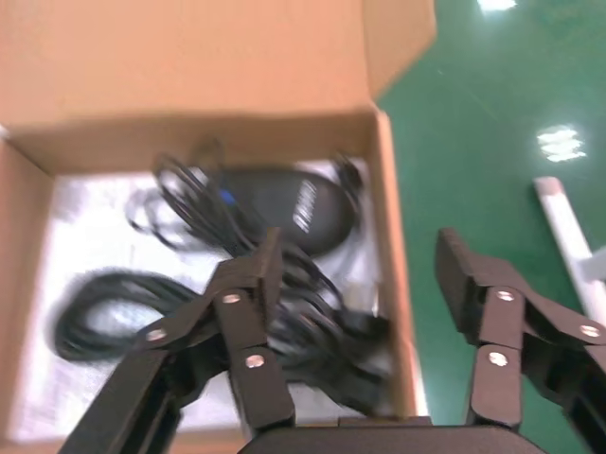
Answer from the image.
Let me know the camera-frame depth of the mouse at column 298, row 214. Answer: approximately 249 millimetres
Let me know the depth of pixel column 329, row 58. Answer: approximately 244 millimetres
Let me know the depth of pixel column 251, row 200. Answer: approximately 252 millimetres
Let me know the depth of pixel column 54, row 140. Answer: approximately 259 millimetres
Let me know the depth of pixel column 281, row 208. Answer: approximately 250 millimetres
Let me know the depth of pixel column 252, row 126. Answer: approximately 251 millimetres
